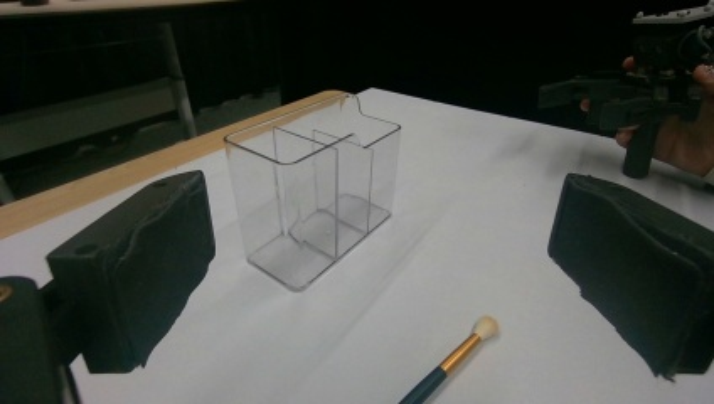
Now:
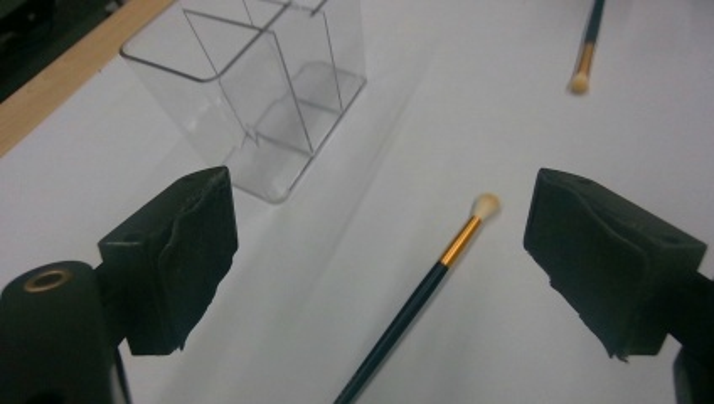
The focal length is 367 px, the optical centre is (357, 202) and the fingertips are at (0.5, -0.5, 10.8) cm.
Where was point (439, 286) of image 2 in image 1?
[437, 390]
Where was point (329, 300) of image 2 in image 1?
[327, 385]
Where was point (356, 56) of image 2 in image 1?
[386, 196]
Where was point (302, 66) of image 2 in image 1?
[342, 194]
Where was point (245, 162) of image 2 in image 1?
[279, 248]
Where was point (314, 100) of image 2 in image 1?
[346, 219]
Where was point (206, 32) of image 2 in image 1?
[283, 142]
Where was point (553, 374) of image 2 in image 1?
out of view
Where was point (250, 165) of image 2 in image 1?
[281, 256]
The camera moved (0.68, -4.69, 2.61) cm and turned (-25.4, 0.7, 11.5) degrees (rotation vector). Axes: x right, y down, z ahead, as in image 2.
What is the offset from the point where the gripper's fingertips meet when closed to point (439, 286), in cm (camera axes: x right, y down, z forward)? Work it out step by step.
In image 1: (437, 390)
Lens distortion: small
Corrected for the turn = (437, 390) rotated by (25.4, -0.7, -11.5) degrees = (441, 197)
Disparity in y = 197 − 286 = -89 px
Pixels from centre = 197 − 202 = -5 px
Depth = (focal length × move down − pixels from centre × move ahead) / disparity = (367 × (-4.69) − (-5) × 2.61) / (-89) = (-1721.23 − (-13.05)) / (-89) = -1708.18 / (-89) = 19.2 cm
Right of the camera = (x − centre x) × depth / focal length = (439 − 357) × 19.2 / 367 = 4.3 cm
Down from the camera = (y − centre y) × depth / focal length = (286 − 202) × 19.2 / 367 = 4.4 cm
Offset = (right, down, depth) − fingertips = (4.3, 4.4, 19.2) − (0.5, -0.5, 10.8) = (3.8, 4.9, 8.4) cm
If I closed now, would that point be between the fingertips? no
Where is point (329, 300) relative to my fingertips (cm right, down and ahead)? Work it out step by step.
In image 1: (327, 385)
Lens distortion: small
Corrected for the turn = (327, 385) rotated by (25.4, -0.7, -11.5) degrees = (344, 212)
Disparity in y = 212 − 300 = -88 px
Pixels from centre = 212 − 202 = 10 px
Depth = (focal length × move down − pixels from centre × move ahead) / disparity = (367 × (-4.69) − 10 × 2.61) / (-88) = (-1721.23 − 26.1) / (-88) = -1747.33 / (-88) = 19.9 cm
Right of the camera = (x − centre x) × depth / focal length = (329 − 357) × 19.9 / 367 = -1.5 cm
Down from the camera = (y − centre y) × depth / focal length = (300 − 202) × 19.9 / 367 = 5.3 cm
Offset = (right, down, depth) − fingertips = (-1.5, 5.3, 19.9) − (0.5, -0.5, 10.8) = (-2.0, 5.8, 9.1) cm
If I closed now, would that point be between the fingertips? no
